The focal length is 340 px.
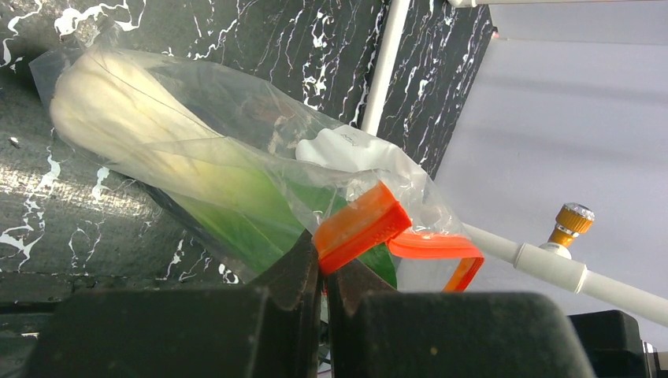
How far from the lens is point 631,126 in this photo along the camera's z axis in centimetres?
69.7

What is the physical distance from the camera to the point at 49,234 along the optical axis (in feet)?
0.857

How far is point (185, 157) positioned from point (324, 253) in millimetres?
119

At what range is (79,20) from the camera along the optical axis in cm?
23.7

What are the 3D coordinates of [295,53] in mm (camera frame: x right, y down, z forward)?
(-38, -161, 392)

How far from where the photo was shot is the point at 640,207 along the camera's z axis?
2.156ft

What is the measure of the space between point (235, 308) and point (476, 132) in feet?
3.069

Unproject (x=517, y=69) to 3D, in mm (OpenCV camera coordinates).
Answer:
(479, -309, 849)

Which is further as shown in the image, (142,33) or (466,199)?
(466,199)

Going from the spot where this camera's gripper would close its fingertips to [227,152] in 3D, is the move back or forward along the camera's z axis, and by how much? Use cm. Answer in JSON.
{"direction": "forward", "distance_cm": 3.0}

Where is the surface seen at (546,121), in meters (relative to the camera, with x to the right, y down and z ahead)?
(0.509, -0.165, 0.786)

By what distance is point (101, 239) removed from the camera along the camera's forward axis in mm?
291

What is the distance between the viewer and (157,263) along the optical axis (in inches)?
13.35

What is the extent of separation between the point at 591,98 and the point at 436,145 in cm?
35.2

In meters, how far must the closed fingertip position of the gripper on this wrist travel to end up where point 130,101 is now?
0.138

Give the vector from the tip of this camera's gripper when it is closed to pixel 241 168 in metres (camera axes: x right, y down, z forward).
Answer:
(-0.042, -0.030, 0.027)

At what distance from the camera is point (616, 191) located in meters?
0.683

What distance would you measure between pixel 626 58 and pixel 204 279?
3.108 feet

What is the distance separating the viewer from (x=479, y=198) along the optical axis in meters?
0.826

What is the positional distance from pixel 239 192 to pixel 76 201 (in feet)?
0.590

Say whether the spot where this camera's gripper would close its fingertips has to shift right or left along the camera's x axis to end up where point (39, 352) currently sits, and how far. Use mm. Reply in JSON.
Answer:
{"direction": "left", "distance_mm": 23}

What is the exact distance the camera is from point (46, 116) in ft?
0.784

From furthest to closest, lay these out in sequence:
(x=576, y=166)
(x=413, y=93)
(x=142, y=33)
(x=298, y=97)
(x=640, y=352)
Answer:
(x=576, y=166) → (x=413, y=93) → (x=298, y=97) → (x=142, y=33) → (x=640, y=352)

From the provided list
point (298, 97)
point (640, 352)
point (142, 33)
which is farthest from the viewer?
point (298, 97)

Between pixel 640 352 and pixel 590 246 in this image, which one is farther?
pixel 590 246

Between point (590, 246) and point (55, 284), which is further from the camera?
point (590, 246)

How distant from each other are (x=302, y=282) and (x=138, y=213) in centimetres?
28.0
